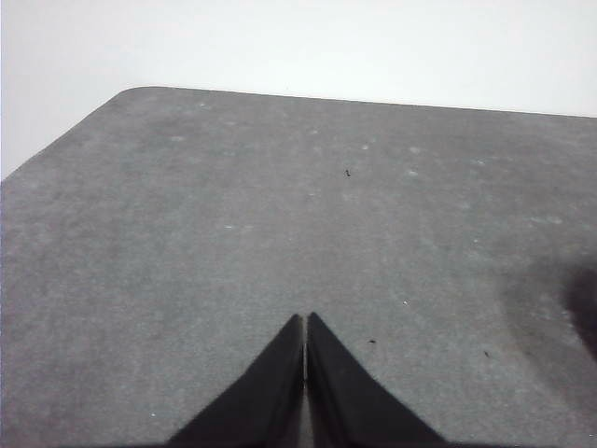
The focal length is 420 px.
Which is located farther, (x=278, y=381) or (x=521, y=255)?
(x=521, y=255)

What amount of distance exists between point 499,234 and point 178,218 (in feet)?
0.961

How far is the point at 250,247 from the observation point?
350mm

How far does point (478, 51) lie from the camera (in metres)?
0.673

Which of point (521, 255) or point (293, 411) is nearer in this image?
point (293, 411)

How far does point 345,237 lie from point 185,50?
46.8 centimetres

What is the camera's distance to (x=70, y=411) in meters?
0.222

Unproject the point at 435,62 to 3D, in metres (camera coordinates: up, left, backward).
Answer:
(0.260, -0.207, -0.680)

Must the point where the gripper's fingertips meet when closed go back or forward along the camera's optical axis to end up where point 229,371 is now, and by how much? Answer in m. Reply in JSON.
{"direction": "forward", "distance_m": 0.125}

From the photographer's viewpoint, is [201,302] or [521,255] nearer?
[201,302]

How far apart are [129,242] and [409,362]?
23.5 cm

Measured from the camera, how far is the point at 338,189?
44.6 cm

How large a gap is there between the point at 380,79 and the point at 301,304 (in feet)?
1.669

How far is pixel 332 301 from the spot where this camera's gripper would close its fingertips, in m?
0.182

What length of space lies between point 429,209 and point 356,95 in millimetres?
351

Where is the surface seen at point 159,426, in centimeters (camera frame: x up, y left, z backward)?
(-10.3, 7.5, -21.8)

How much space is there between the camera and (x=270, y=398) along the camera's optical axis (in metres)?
0.079

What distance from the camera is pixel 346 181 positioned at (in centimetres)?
46.2

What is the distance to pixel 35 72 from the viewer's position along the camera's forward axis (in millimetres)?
681

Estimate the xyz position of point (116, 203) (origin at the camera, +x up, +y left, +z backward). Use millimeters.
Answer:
(19, 175, -392)

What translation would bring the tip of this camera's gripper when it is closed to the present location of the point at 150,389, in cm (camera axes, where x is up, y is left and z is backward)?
(-6.2, 8.7, -11.2)

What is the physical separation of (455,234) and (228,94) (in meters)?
0.461

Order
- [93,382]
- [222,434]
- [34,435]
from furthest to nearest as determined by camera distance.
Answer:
[93,382] → [34,435] → [222,434]

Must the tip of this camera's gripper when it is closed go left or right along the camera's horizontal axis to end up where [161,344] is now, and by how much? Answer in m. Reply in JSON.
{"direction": "left", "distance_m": 0.089}

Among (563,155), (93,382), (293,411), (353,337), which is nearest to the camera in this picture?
(293,411)

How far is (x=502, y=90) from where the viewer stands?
27.81 inches

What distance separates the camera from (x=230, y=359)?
0.837 ft
